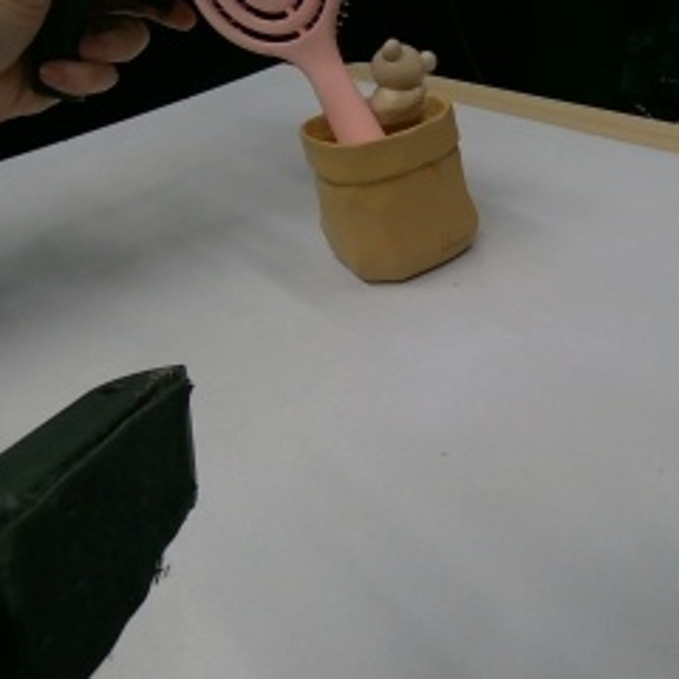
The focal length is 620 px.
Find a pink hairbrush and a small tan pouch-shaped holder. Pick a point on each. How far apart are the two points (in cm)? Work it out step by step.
Pink hairbrush: at (281, 29), depth ≈ 28.9 cm
Small tan pouch-shaped holder: at (397, 210), depth ≈ 29.9 cm
Gap in the image plane ≈ 10.0 cm
Depth gap = 29.9 - 28.9 = 1.0 cm
Distance = √(gap in the image plane² + depth gap²) = √(10.0² + 1.0²) = 10.0 cm
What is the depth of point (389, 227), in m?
0.303
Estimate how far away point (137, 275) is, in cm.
36.2
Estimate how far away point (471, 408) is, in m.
0.249
